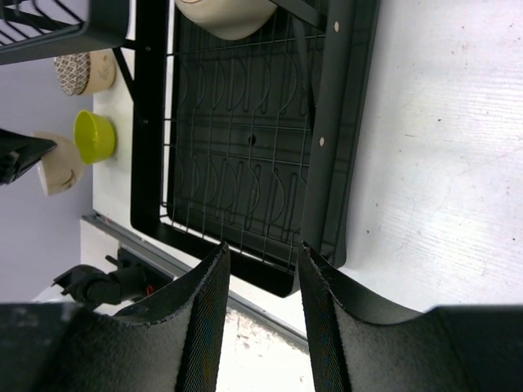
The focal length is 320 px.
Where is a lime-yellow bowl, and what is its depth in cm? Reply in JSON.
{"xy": [95, 138], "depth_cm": 65.5}
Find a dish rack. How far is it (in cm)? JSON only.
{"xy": [248, 122], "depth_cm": 41.9}
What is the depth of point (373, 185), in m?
0.350
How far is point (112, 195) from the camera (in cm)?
72.5
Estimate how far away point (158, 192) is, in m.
0.489
